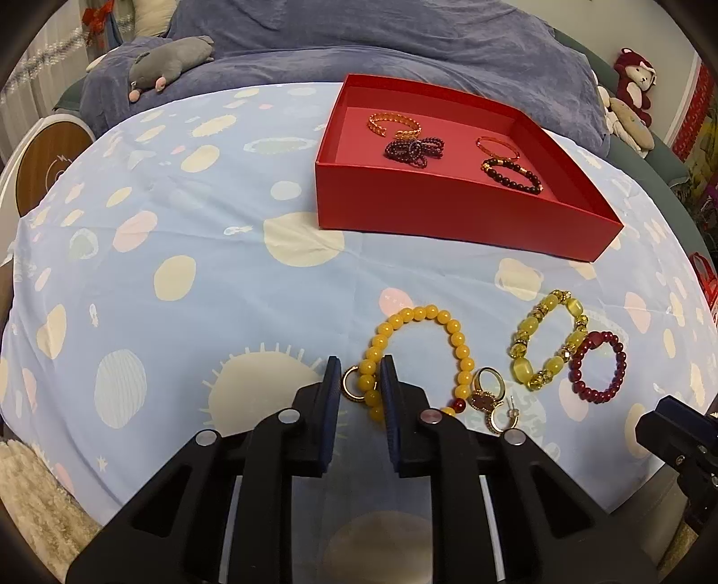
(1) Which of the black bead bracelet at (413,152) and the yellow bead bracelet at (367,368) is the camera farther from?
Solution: The black bead bracelet.
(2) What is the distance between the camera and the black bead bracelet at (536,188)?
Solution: 22.5 centimeters.
